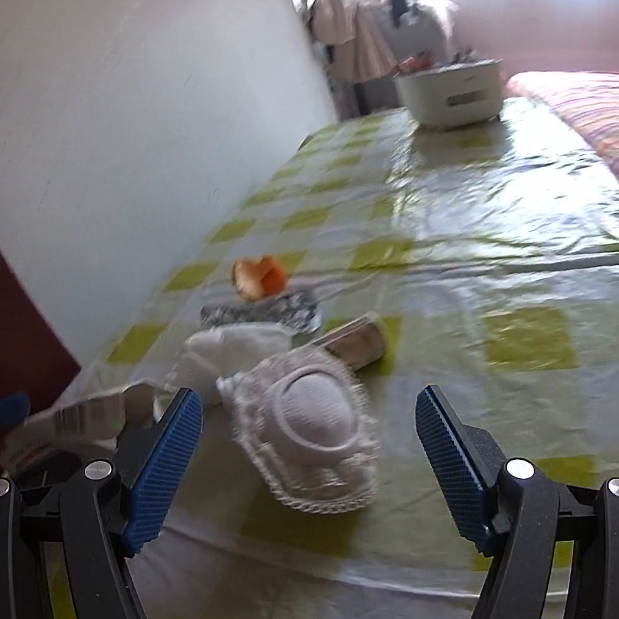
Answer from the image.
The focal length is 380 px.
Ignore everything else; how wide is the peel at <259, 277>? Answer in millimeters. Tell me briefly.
The breadth of the peel at <259, 277> is about 36 millimeters.

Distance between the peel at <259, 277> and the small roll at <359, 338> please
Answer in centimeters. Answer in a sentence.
The distance of the peel at <259, 277> from the small roll at <359, 338> is about 12.2 centimeters.

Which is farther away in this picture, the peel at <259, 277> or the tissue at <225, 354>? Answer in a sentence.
Between the tissue at <225, 354> and the peel at <259, 277>, the one that lies farther from the camera is the peel.

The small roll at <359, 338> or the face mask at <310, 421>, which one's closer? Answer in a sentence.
Of the small roll at <359, 338> and the face mask at <310, 421>, the one nearer the lens is the face mask.

